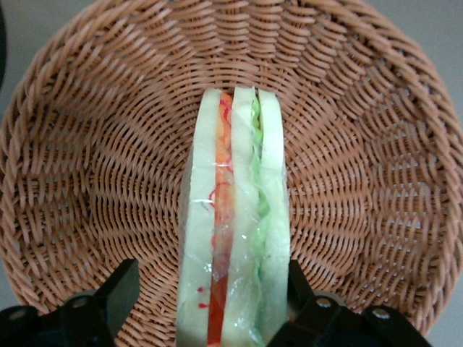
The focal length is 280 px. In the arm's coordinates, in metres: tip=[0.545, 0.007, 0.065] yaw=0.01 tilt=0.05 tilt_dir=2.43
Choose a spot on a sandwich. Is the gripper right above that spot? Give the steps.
Sandwich: at (235, 231)
Spot straight below the gripper: (212, 267)
Gap right in the picture: about 0.014 m
Gap up in the picture: about 0.031 m
Picture right, in the arm's axes = (cos(yaw), sin(yaw)) = (cos(0.01), sin(0.01)) = (1.000, 0.010)
Picture up, in the arm's axes = (-sin(yaw), cos(yaw)) = (-0.010, 1.000)
Move = gap right * picture right + gap up * picture up = 0.014 * (1.000, 0.010) + 0.031 * (-0.010, 1.000) = (0.014, 0.031) m
New position = tip + move = (0.545, 0.007) + (0.014, 0.031) = (0.559, 0.038) m
Distance to move = sqrt(0.014^2 + 0.031^2) = 0.034 m
Lined up (within 0.02 m)? 0.034 >= 0.02, so no
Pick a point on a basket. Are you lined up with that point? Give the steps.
Basket: at (94, 181)
Spot straight below the gripper: (212, 267)
Gap right in the picture: about -0.095 m
Gap up in the picture: about 0.043 m
Picture right, in the arm's axes = (cos(yaw), sin(yaw)) = (cos(0.01), sin(0.01)) = (1.000, 0.010)
Picture up, in the arm's axes = (-sin(yaw), cos(yaw)) = (-0.010, 1.000)
Move = gap right * picture right + gap up * picture up = -0.095 * (1.000, 0.010) + 0.043 * (-0.010, 1.000) = (-0.095, 0.042) m
New position = tip + move = (0.545, 0.007) + (-0.095, 0.042) = (0.450, 0.049) m
Distance to move = sqrt((-0.095)^2 + 0.042^2) = 0.104 m
Lined up (within 0.02 m)? 0.104 >= 0.02, so no
